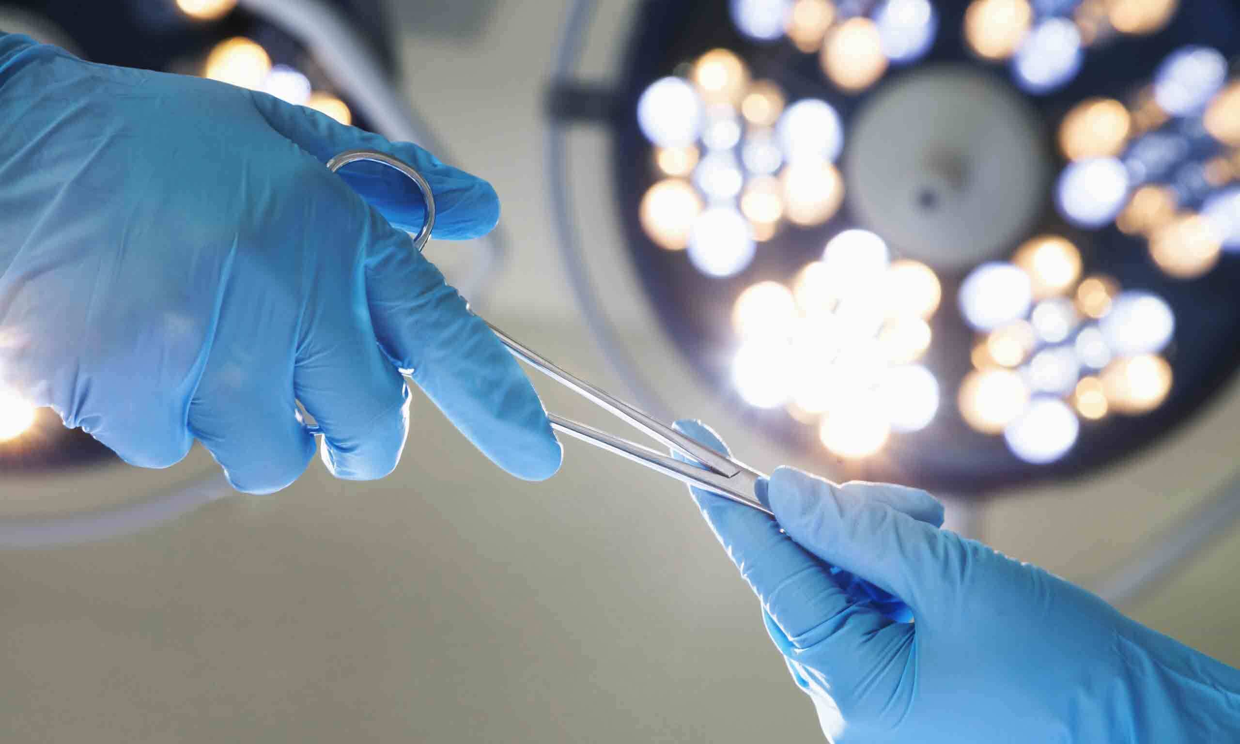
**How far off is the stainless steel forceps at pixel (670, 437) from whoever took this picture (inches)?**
9.8

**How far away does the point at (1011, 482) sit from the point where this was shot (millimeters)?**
363

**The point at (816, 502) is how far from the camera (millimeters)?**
246

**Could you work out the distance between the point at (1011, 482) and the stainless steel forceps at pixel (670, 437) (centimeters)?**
17.0

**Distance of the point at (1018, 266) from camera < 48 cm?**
Yes

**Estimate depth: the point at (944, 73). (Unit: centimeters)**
34.9

